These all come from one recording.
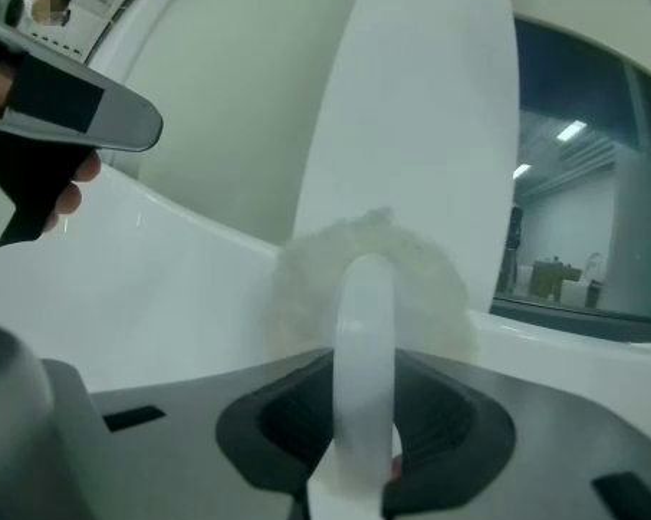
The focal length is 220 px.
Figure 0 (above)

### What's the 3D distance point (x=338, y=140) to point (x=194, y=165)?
523 millimeters

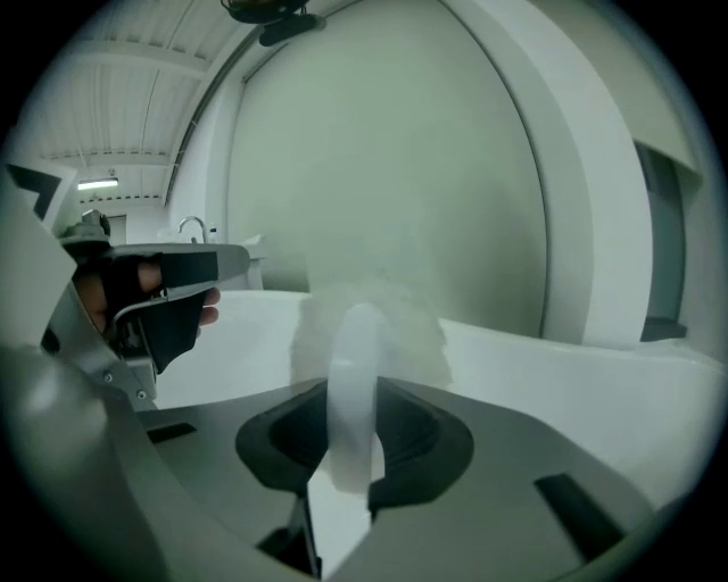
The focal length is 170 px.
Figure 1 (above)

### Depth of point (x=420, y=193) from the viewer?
459 millimeters

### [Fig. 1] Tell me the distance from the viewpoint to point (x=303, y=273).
704 millimeters

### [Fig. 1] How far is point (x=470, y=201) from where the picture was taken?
406 millimeters

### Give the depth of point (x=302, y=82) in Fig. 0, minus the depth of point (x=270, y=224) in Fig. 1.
-339 millimeters

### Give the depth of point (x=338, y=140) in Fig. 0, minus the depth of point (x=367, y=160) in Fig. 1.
-288 millimeters

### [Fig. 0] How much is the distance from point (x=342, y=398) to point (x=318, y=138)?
236 millimeters

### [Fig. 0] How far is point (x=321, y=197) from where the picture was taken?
225 millimeters

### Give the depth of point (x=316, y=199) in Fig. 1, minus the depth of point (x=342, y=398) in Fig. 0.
513 millimeters

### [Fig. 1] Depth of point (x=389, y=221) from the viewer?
516 millimeters

